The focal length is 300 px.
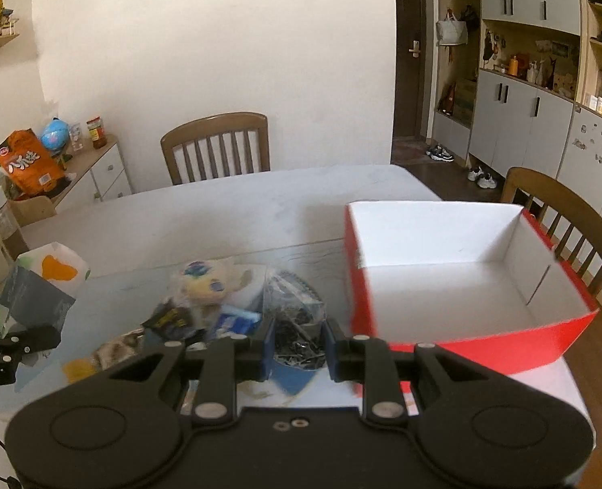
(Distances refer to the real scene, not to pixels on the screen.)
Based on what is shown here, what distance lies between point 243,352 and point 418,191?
2.022ft

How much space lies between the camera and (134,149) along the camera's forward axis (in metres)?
1.19

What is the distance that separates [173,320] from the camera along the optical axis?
33.5 centimetres

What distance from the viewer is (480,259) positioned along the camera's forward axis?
424mm

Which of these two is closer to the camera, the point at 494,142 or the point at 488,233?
the point at 488,233

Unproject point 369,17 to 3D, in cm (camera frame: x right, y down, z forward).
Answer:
(29.4, -98.6, 100.2)

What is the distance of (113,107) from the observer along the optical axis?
3.429 feet

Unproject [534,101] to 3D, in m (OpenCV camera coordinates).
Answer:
(1.615, -1.012, 1.435)

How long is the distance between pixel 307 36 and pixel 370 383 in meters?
1.32

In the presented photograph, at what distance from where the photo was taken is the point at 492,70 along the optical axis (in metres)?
1.76

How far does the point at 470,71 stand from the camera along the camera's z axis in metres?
2.15

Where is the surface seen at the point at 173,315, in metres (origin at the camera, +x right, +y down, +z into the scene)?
(-0.158, 0.086, 0.341)

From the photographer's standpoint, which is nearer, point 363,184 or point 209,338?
point 209,338

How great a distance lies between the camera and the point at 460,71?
2271 mm

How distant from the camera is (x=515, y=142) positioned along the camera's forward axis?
1.73m

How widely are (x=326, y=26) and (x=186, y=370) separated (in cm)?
134.4

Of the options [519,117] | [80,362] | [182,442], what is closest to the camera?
[182,442]

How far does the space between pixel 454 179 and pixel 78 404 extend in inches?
108.81

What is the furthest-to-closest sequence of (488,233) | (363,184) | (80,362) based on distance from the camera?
(363,184) → (488,233) → (80,362)

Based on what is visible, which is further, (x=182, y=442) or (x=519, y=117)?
(x=519, y=117)

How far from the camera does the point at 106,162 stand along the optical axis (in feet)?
3.39

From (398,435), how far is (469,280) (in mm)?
423

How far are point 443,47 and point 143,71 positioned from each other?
2781mm
